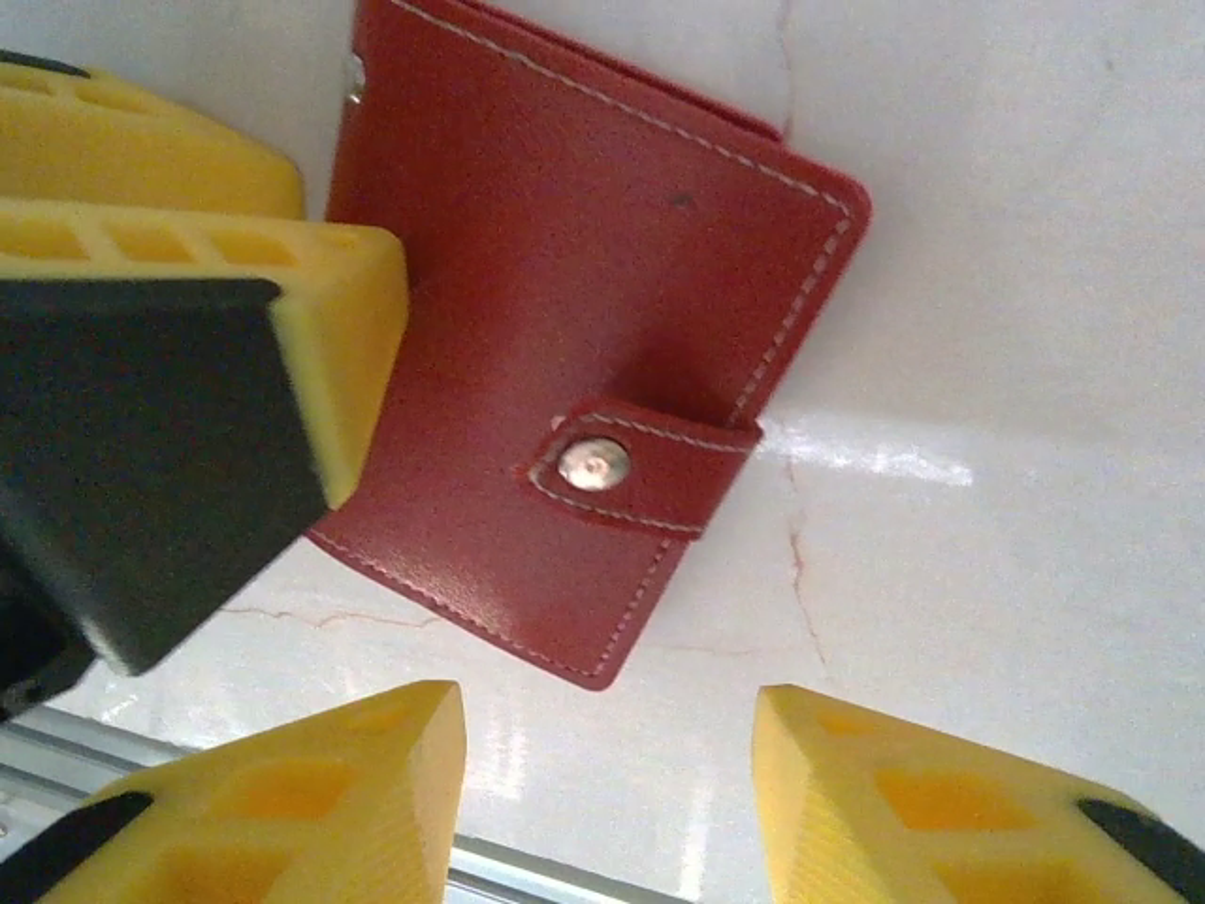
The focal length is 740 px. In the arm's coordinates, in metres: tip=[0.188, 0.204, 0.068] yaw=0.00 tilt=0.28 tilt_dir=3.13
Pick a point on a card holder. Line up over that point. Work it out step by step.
Card holder: at (565, 283)
Where the gripper would land: (671, 551)
Error right in the picture ~ -0.020 m
Error up in the picture ~ 0.044 m
Picture right, in the arm's axes = (cos(yaw), sin(yaw)) = (cos(0.00), sin(0.00)) = (1.000, 0.000)
Picture up, in the arm's axes = (-sin(yaw), cos(yaw)) = (0.000, 1.000)
Move = error right * picture right + error up * picture up = -0.020 * (1.000, 0.000) + 0.044 * (0.000, 1.000) = (-0.020, 0.044) m
Target = tip + move = (0.188, 0.204) + (-0.020, 0.044) = (0.168, 0.248) m
Distance to move = sqrt((-0.020)**2 + 0.044**2) = 0.048 m
Lined up before moving (within 0.02 m)? 0.048 >= 0.02, so no
